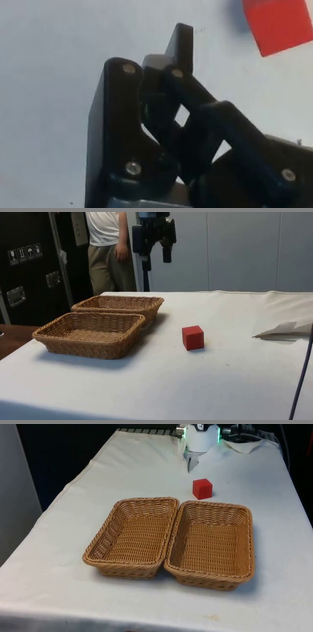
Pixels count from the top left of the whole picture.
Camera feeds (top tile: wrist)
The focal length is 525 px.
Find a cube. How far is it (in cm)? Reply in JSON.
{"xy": [276, 10], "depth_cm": 43.2}
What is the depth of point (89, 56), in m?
0.516
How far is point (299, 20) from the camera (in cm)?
43.8
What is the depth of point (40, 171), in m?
0.613
